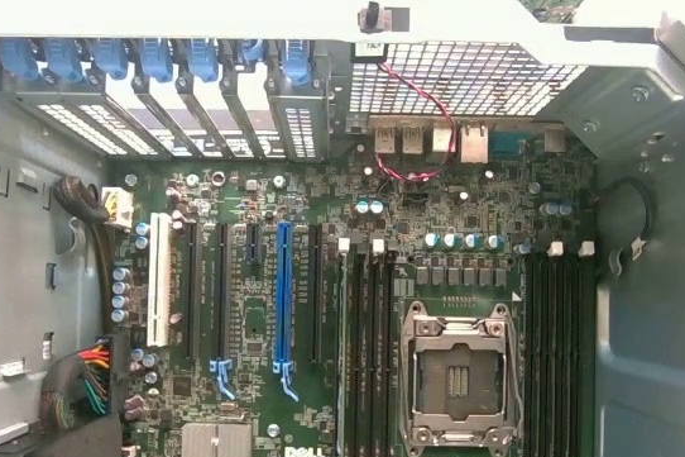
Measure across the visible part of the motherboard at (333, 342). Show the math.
Physical size ≈ 30.3 cm
Edges: (132, 342), (588, 342)
Size in pixels = 588 - 132 = 456 px
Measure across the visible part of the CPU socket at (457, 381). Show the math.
Physical size ≈ 8.3 cm
Edges: (457, 445), (459, 317)
Size in pixels = sqrt((459 - 457)^2 + (445 - 317)^2) = 128 px
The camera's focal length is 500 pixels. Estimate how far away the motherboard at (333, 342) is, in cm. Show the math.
Distance = focal length * physical size / size in pixels = 500 * 30.3 / 456 = 33.2 cm
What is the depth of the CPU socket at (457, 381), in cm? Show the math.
Distance = focal length * physical size / size in pixels = 500 * 8.3 / 128 = 32.4 cm
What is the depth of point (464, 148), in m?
0.304
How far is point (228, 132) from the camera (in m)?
0.280
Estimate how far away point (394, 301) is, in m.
0.331
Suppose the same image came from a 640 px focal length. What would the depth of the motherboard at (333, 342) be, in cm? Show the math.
Distance = focal length * physical size / size in pixels = 640 * 30.3 / 456 = 42.5 cm
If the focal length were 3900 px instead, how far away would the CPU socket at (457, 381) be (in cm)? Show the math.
Distance = focal length * physical size / size in pixels = 3900 * 8.3 / 128 = 252.9 cm
